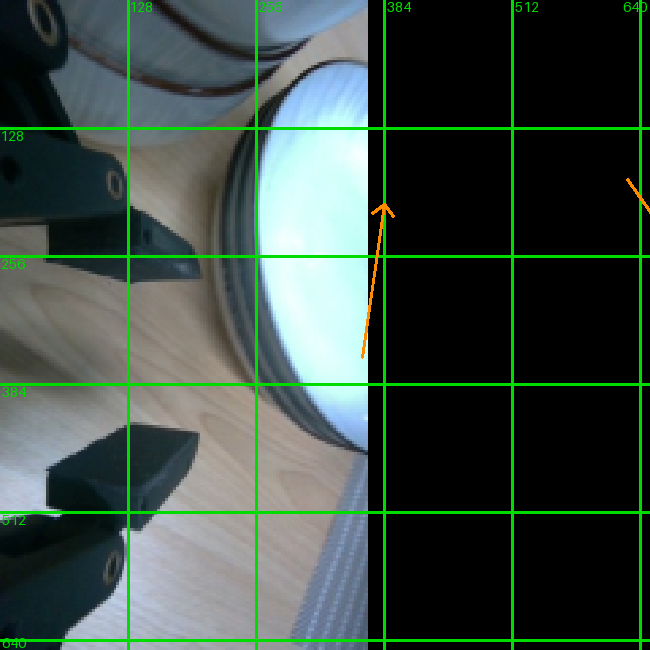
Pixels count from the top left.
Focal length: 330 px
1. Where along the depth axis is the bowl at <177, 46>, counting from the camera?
About 68 millimeters from the camera.
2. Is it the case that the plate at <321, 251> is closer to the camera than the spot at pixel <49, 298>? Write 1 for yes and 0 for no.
0
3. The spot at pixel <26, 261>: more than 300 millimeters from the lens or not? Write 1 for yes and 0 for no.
0
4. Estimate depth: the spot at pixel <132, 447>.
I'd estimate 88 millimeters.
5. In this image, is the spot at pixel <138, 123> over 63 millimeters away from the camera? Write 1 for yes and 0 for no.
1
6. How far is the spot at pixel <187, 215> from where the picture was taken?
Its depth is about 155 millimeters.
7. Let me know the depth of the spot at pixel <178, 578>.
Approximately 140 millimeters.
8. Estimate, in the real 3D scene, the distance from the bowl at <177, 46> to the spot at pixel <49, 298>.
Just about 87 millimeters.
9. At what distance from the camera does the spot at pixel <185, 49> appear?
I'd estimate 69 millimeters.
